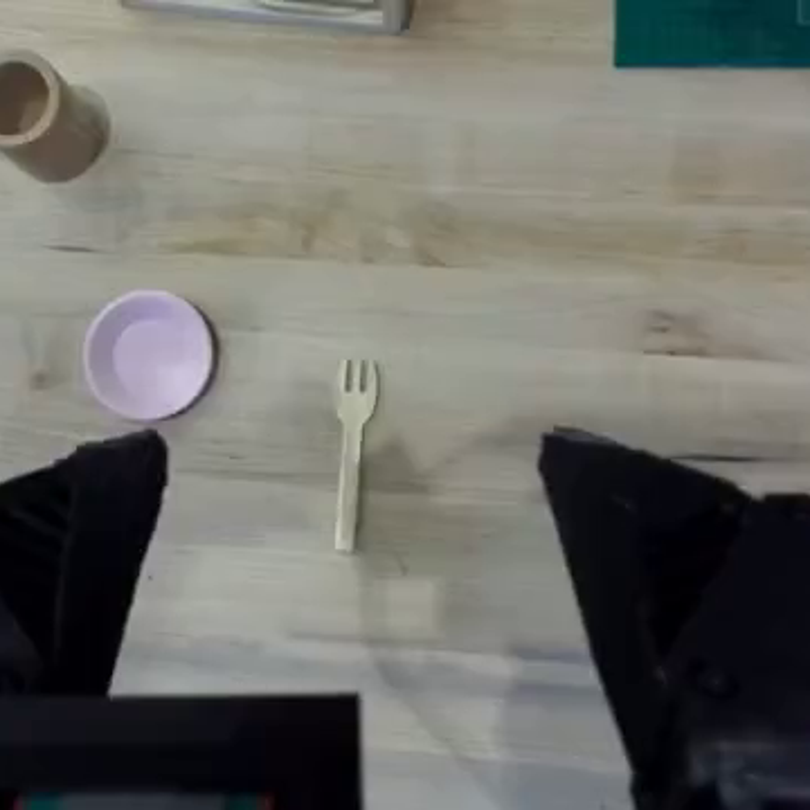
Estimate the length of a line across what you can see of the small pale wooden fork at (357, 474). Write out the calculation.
Physical span ≈ 10.4 cm
Edge pixels: (356, 536), (359, 361)
Span in the image = √((359 - 356)² + (536 - 361)²) = 175 px
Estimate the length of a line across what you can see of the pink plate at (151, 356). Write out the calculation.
Physical span ≈ 8.3 cm
Edge pixels: (82, 356), (217, 356)
Span in the image = 217 - 82 = 135 px
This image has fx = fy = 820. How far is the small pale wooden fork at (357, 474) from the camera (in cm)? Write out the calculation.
Depth = focal length × physical span / span in the image = 820 × 10.4 / 175 = 48.7 cm
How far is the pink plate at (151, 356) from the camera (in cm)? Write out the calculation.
Depth = focal length × physical span / span in the image = 820 × 8.3 / 135 = 50.4 cm
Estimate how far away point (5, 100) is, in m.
0.488
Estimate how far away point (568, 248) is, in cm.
49.0
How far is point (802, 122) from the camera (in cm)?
48.6
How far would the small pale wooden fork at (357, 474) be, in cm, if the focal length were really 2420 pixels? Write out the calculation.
Depth = focal length × physical span / span in the image = 2420 × 10.4 / 175 = 143.8 cm
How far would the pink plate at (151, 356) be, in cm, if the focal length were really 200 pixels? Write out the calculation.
Depth = focal length × physical span / span in the image = 200 × 8.3 / 135 = 12.3 cm
